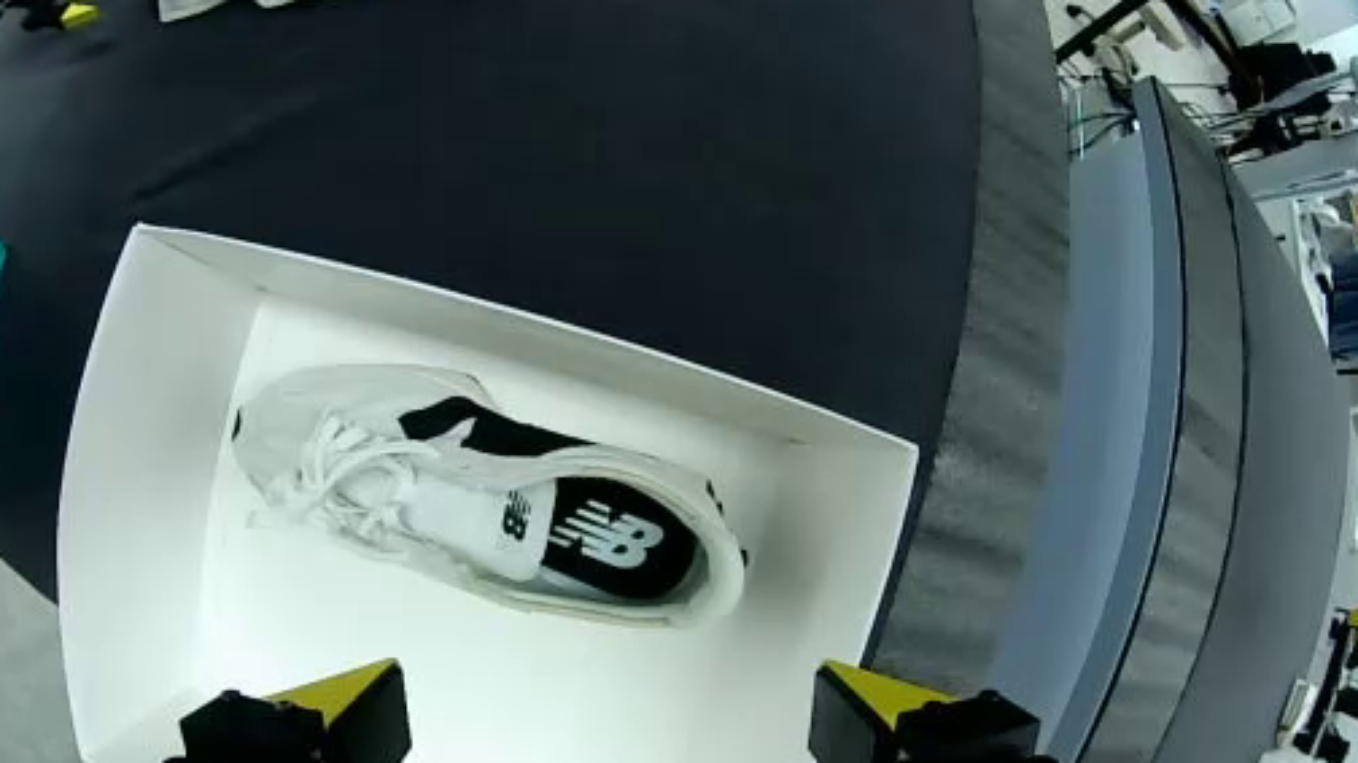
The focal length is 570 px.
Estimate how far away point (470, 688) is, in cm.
34.1
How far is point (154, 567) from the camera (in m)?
0.271
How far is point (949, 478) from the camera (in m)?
0.364
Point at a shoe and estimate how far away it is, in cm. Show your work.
Pixel: (392, 456)
Edges: (460, 584), (518, 422)
Span in pixels = √((518 − 460)² + (584 − 422)²) = 172 px
Real span ≈ 8.4 cm
Distance = focal length × real span ÷ span in pixels = 570 × 8.4 ÷ 172 = 27.8 cm
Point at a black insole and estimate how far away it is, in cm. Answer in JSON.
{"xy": [621, 543], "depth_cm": 30.5}
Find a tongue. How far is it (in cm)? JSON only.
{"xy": [494, 529], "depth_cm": 25.8}
